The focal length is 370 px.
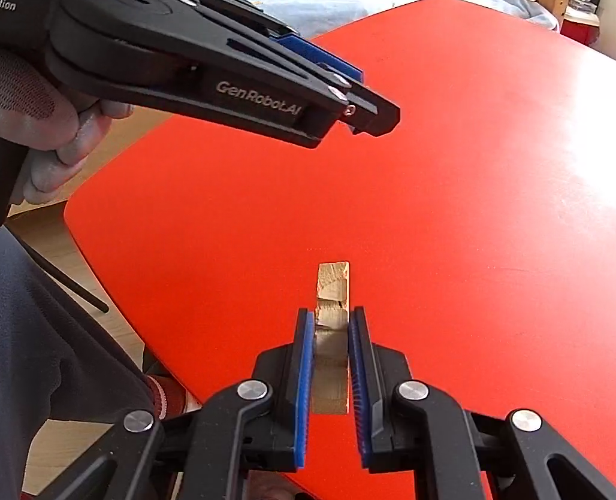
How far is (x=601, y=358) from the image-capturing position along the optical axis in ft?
0.49

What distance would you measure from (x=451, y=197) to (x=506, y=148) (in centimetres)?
8.5

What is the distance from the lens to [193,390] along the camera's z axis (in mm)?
159

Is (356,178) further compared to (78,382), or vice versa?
(78,382)

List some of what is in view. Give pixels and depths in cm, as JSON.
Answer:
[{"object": "pale wooden block", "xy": [333, 281], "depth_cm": 13.7}, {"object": "red table", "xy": [508, 201], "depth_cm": 22.2}]

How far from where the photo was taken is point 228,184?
0.788 ft

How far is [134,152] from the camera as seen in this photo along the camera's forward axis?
26.8 cm

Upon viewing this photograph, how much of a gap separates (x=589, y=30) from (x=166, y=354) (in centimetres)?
229.2

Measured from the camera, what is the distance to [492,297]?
181 millimetres

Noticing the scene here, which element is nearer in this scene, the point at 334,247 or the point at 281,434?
the point at 281,434

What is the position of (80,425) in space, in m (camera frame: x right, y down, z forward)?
(-0.451, 0.351, 0.568)

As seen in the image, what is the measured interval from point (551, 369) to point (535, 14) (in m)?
0.92

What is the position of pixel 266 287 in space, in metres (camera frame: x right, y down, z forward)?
(-0.021, 0.020, 0.192)

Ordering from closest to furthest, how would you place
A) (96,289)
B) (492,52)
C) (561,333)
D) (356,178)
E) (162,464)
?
(162,464) < (561,333) < (356,178) < (492,52) < (96,289)

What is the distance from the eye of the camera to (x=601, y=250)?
19.3 centimetres

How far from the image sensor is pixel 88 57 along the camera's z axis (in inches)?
2.40

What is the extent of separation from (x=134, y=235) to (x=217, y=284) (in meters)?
0.07

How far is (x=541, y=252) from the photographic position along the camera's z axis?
0.20 meters
